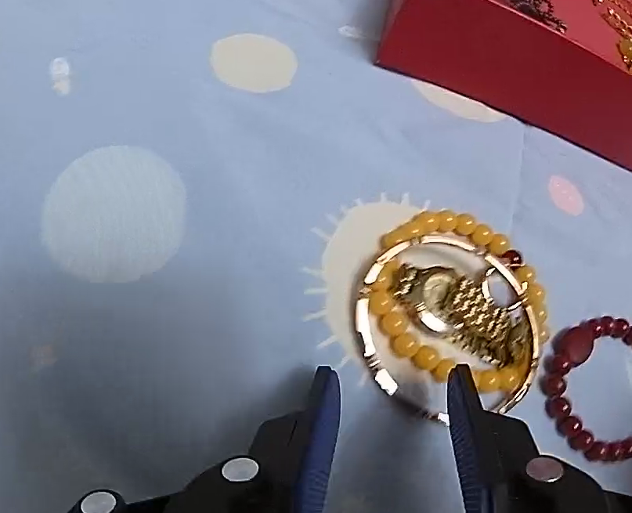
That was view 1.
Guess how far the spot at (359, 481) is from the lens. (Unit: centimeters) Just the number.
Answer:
12.0
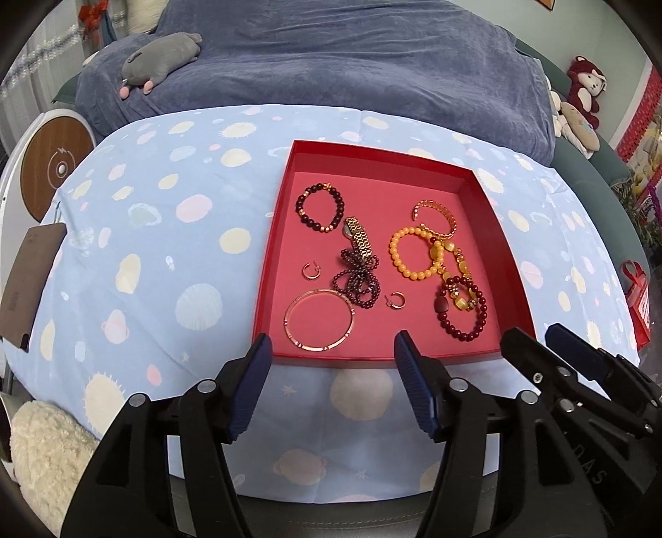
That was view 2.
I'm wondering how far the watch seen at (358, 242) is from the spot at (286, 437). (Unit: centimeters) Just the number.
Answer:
18.8
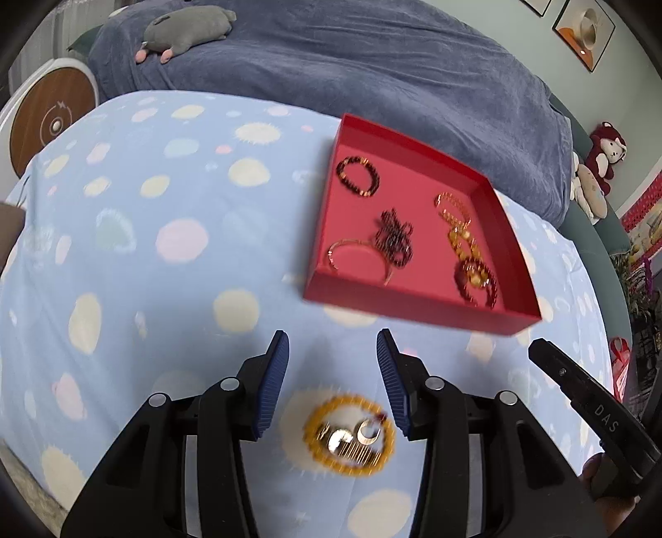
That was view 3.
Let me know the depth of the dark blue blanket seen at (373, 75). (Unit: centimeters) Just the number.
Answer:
73.7
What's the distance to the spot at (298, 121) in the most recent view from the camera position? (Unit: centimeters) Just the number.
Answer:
33.4
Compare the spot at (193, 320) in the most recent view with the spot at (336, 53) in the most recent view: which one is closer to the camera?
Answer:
spot at (193, 320) in the most recent view
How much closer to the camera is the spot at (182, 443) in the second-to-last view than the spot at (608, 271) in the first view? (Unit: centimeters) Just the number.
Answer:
12.3
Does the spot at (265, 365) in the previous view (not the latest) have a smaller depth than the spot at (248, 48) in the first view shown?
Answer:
Yes.
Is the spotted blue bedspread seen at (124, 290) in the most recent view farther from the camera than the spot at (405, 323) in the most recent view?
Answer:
No.
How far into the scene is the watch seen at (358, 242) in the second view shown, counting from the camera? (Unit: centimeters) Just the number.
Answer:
24.9
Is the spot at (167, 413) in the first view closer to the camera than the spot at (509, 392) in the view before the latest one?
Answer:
Yes.
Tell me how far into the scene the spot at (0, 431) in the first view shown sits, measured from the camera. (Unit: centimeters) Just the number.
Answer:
10.4
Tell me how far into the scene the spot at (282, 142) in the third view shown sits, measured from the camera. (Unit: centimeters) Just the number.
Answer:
29.2
